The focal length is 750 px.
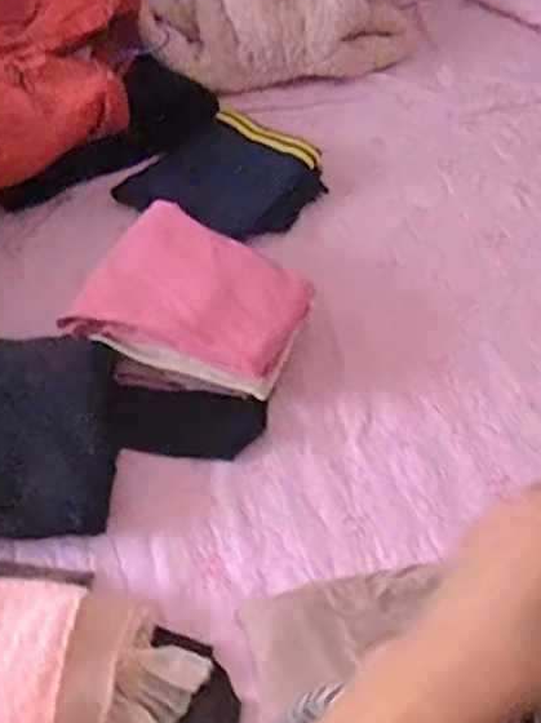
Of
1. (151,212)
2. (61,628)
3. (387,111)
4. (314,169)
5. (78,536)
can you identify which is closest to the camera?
(61,628)

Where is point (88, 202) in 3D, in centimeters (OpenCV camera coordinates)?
(-31.1, -27.3, 127.5)

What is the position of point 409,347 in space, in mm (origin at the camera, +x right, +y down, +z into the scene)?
(211, -21, 1128)

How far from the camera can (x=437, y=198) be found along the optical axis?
125.8 centimetres

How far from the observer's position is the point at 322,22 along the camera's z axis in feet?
4.52

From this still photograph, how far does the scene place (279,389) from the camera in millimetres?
1029

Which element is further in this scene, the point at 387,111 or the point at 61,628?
the point at 387,111

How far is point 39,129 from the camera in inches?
46.77

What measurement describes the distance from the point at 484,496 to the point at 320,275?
16.53 inches

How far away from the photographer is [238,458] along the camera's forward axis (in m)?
0.96

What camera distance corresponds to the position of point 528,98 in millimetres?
1408

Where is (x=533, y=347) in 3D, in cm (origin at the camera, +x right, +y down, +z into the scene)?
(38.1, -2.0, 107.5)

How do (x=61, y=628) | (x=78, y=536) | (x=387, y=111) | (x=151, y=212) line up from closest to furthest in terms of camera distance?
(x=61, y=628) → (x=78, y=536) → (x=151, y=212) → (x=387, y=111)

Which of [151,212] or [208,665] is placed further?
[151,212]

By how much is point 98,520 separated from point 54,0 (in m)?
0.93

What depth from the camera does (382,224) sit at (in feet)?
4.05

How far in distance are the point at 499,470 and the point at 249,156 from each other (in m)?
0.67

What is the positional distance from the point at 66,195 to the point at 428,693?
3.735 feet

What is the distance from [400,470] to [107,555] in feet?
1.23

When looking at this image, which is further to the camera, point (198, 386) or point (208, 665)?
point (198, 386)

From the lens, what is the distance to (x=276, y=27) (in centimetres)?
139.1

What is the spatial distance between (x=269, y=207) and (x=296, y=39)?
15.71 inches

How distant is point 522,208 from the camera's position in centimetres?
122.7
